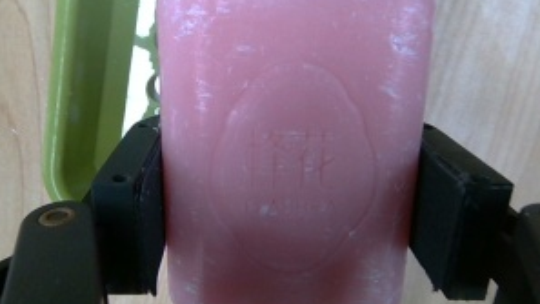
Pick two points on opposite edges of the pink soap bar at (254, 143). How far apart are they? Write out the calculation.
Physical span ≈ 4.7 cm
Edges: (162, 143), (419, 143)
Span in pixels = 419 - 162 = 257 px
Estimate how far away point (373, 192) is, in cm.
7.1
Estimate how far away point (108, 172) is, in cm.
7.0
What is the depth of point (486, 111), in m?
0.154
